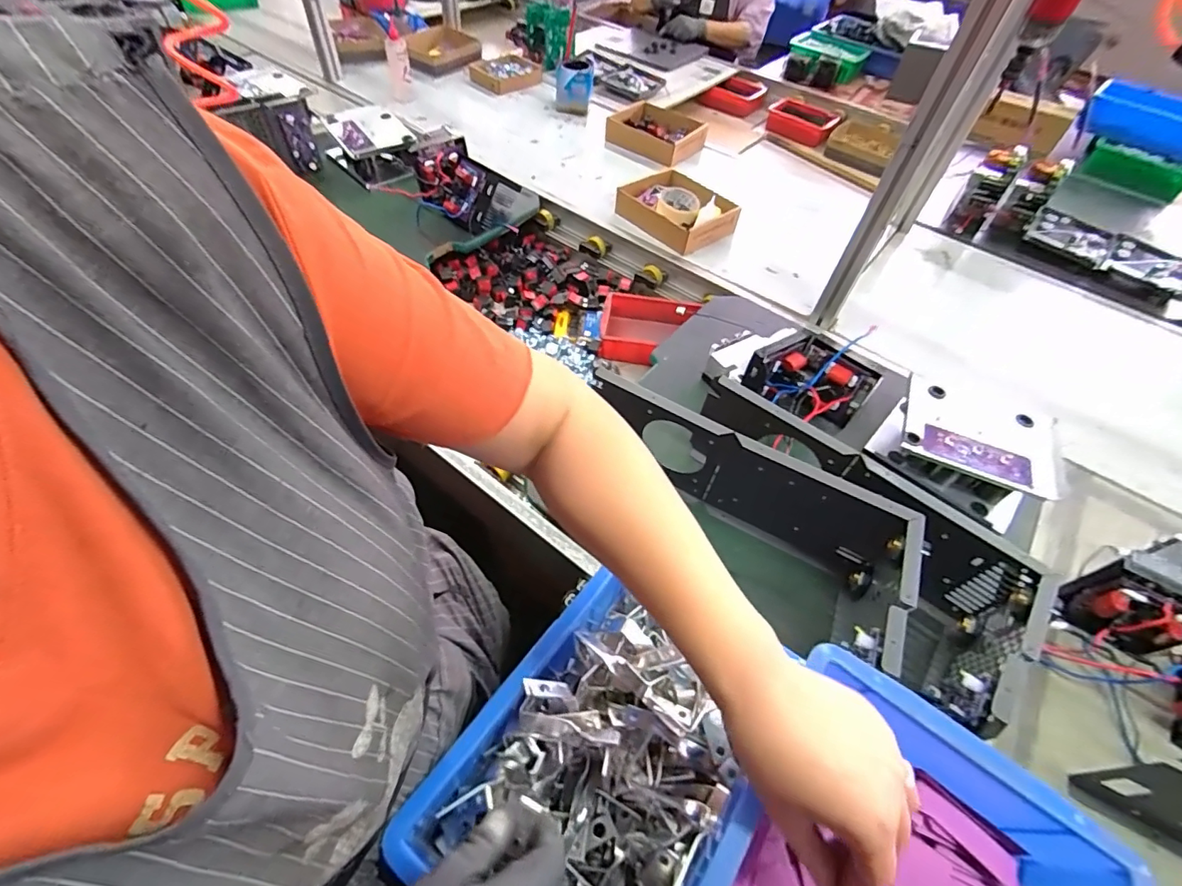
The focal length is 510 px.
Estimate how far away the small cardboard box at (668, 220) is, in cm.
110.8
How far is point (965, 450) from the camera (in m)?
0.703
